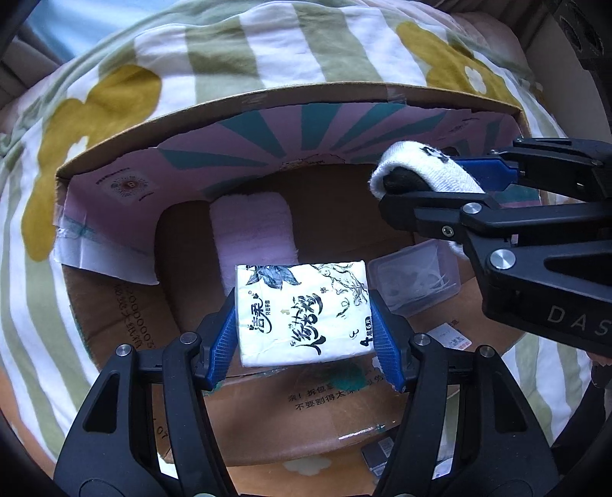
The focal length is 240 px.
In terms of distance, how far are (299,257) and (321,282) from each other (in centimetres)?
7.5

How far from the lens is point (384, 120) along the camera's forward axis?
116 mm

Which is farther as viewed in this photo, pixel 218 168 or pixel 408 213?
pixel 218 168

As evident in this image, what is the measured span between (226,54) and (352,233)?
0.246m

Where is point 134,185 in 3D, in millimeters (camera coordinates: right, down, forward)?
(-100, -28, 109)

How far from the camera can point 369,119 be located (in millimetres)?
114

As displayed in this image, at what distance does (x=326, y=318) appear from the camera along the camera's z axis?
0.097m

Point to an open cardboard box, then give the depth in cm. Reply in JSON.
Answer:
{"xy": [115, 329], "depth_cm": 9.0}

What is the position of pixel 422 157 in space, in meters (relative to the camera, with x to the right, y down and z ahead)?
(0.051, -0.034, 0.090)

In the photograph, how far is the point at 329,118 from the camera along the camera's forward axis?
0.358ft

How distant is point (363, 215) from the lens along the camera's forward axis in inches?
7.35

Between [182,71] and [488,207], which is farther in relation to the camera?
[182,71]

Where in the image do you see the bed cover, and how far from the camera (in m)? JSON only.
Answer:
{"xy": [245, 50], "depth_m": 0.208}

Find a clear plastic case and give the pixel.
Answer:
(413, 279)

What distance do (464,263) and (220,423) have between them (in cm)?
24.7

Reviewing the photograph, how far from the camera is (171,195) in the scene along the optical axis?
140mm

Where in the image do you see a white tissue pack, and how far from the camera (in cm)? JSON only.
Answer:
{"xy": [303, 310], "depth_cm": 9.8}

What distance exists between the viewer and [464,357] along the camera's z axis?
6.4 cm

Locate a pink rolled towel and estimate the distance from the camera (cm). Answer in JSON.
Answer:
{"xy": [253, 224], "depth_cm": 14.7}

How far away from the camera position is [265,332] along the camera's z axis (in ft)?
0.302

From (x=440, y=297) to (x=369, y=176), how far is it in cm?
12.4

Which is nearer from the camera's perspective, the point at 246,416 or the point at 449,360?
the point at 449,360
